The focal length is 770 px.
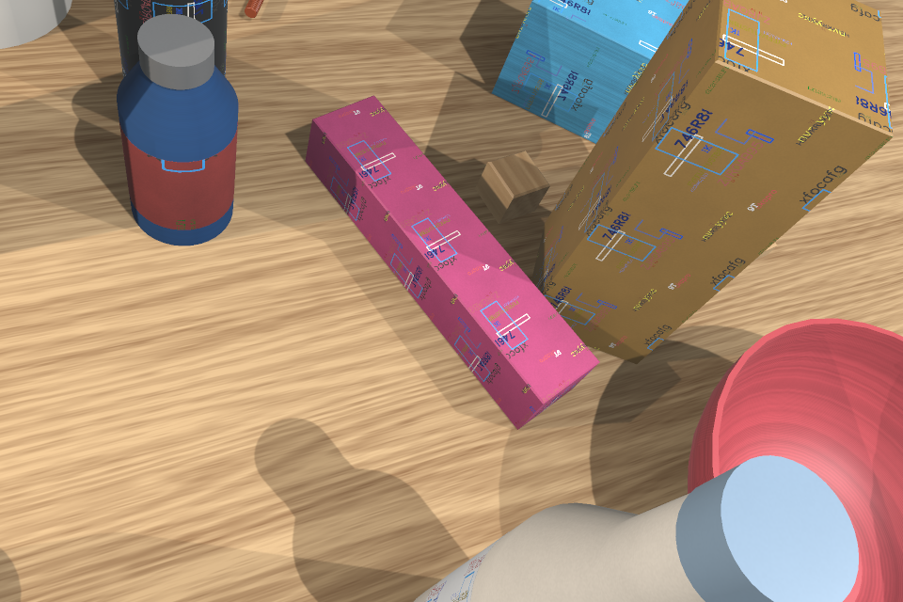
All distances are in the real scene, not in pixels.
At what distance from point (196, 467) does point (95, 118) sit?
0.209 metres

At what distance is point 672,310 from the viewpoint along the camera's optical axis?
1.291 feet

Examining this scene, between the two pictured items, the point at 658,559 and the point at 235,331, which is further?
the point at 235,331

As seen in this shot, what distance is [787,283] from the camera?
509 millimetres

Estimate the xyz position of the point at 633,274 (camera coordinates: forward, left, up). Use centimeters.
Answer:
(37.7, -8.9, 1.3)

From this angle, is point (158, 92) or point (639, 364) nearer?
point (158, 92)

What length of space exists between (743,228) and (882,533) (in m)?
0.213

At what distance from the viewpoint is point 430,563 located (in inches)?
14.06

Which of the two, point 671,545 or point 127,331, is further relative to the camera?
point 127,331

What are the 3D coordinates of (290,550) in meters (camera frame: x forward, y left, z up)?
(0.343, 0.072, -0.111)

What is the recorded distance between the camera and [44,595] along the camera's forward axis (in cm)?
31.0

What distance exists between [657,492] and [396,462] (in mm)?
141

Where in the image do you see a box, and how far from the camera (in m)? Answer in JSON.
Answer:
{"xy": [712, 163], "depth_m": 0.308}

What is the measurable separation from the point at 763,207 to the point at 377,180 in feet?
0.634

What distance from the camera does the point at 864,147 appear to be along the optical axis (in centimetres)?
28.4

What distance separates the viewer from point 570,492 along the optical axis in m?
0.394

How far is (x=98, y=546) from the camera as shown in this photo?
323 millimetres

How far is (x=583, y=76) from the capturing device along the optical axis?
1.589ft
